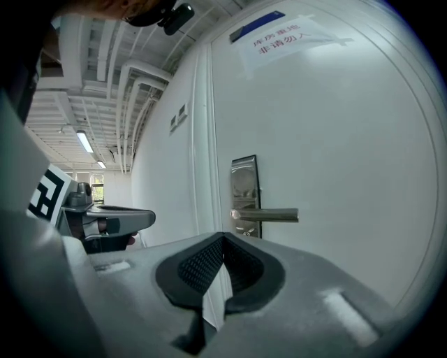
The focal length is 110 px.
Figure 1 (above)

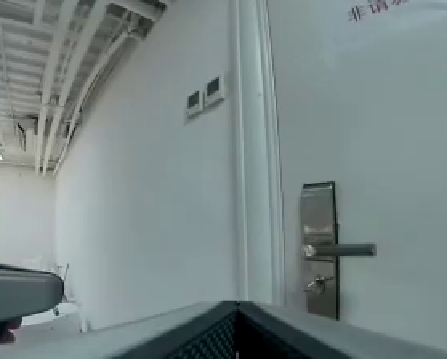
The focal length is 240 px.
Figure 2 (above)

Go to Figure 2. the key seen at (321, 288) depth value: 42.2 cm
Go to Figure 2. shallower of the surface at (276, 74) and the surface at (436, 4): the surface at (436, 4)
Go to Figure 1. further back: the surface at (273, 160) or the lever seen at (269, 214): the surface at (273, 160)
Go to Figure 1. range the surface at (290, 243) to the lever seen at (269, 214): 10.2 cm
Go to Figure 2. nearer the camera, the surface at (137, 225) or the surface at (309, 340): the surface at (309, 340)
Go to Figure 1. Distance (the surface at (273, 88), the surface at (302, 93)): 7.2 cm
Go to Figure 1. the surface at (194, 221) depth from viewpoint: 35.0 cm
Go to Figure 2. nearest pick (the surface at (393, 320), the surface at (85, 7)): the surface at (393, 320)
